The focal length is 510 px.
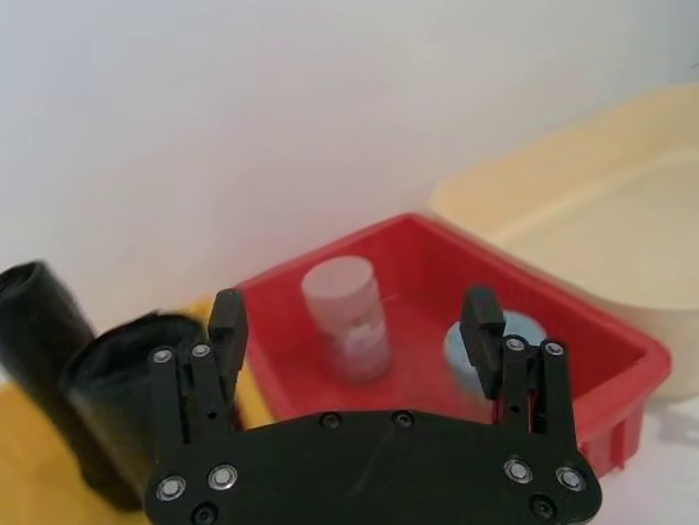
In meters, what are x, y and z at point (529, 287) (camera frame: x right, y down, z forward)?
(0.110, 0.015, 0.311)

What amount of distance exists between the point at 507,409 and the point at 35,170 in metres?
0.352

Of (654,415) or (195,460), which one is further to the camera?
(654,415)

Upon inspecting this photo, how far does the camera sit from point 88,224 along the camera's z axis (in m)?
0.376

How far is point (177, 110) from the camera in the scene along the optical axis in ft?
1.255

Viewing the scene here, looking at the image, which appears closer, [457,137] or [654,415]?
[654,415]

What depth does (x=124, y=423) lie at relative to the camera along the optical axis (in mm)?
172

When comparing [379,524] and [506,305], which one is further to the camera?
[506,305]

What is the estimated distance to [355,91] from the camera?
0.444 meters

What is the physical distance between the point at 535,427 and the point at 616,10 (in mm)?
523

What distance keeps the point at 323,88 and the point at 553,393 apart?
35.2cm

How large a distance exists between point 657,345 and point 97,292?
0.378m

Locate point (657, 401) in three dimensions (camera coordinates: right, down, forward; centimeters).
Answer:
(18.8, 8.5, 31.0)

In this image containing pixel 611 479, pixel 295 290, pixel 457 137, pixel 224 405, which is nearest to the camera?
pixel 224 405

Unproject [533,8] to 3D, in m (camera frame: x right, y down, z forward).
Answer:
(0.172, -0.238, 0.467)

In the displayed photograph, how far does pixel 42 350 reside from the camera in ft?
0.827

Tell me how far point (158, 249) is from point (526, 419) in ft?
1.118

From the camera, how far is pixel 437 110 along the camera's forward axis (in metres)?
0.478

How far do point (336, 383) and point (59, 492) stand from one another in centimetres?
19.7

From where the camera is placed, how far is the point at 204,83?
0.386m

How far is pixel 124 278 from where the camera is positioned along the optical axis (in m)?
0.400

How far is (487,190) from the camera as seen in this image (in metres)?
0.484

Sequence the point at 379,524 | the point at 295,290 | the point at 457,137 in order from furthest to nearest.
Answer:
the point at 457,137, the point at 295,290, the point at 379,524
